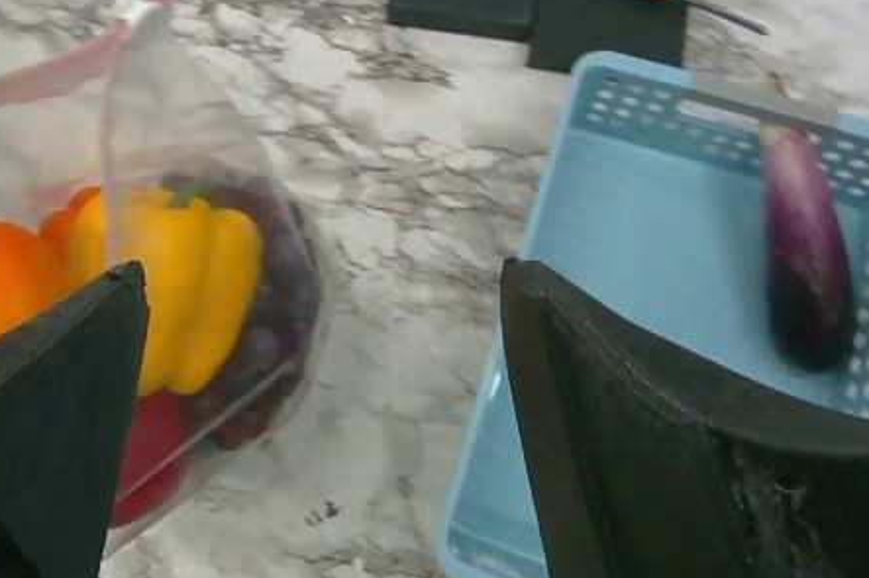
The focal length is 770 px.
Determine the length of the purple eggplant.
A. 26 cm
B. 13 cm
C. 7 cm
D. 50 cm
Answer: B
What's the camera depth reading for the light-blue basket?
A. 49 cm
B. 208 cm
C. 129 cm
D. 80 cm
Answer: A
Would you say the purple eggplant or the yellow pepper is farther from the camera?
A. the yellow pepper
B. the purple eggplant
Answer: B
Can you estimate how far the light-blue basket at (650, 214) is from the yellow pepper at (201, 253)?
A. 16 cm
B. 31 cm
Answer: B
